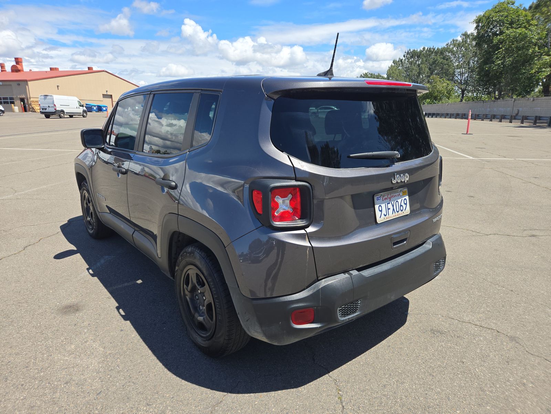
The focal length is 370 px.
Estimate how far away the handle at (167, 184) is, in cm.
211.4
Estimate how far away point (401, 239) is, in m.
1.971
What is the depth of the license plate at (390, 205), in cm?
198.3
